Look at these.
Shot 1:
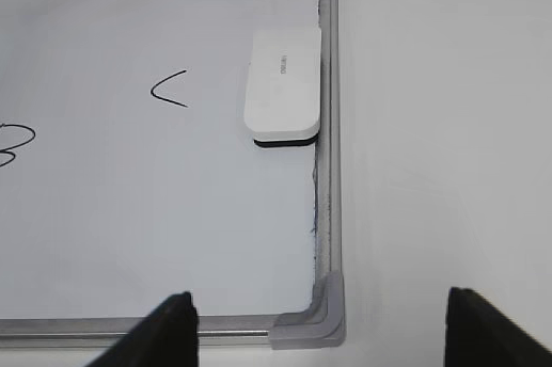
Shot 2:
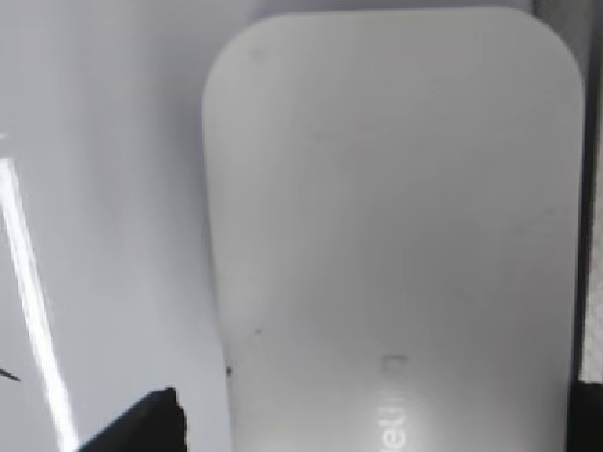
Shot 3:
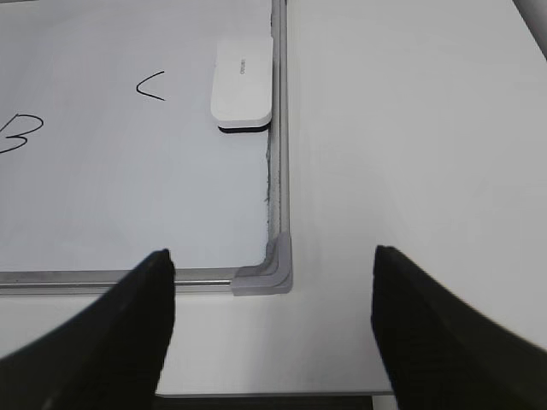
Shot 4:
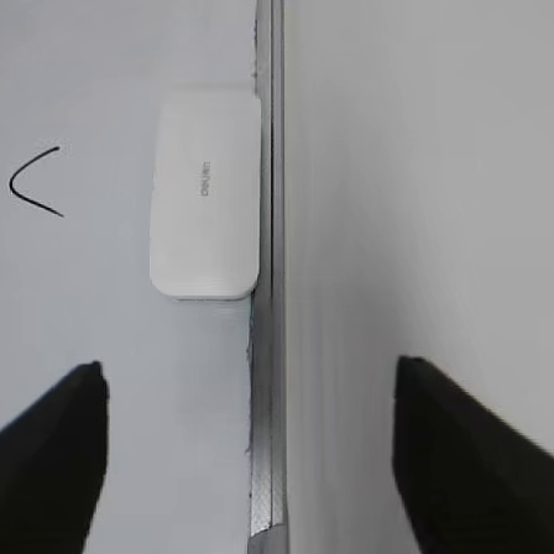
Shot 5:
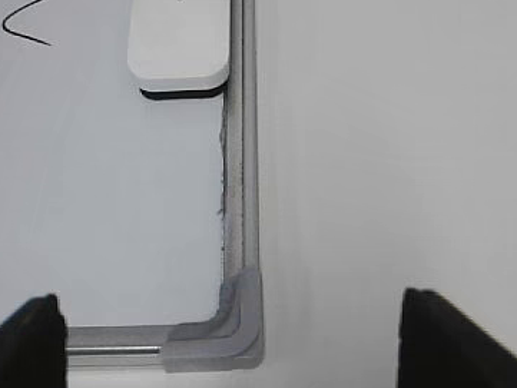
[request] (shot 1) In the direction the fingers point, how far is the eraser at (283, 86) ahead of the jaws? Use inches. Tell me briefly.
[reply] Looks like 12.9 inches.
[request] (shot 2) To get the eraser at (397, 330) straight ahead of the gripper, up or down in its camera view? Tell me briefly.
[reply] Up, in its own frame.
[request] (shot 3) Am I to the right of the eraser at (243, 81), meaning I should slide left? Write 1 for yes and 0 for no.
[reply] 1
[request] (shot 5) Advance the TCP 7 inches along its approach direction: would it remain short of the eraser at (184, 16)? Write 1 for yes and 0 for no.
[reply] 1
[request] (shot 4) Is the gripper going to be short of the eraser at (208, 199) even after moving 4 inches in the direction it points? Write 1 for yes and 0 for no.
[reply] 1
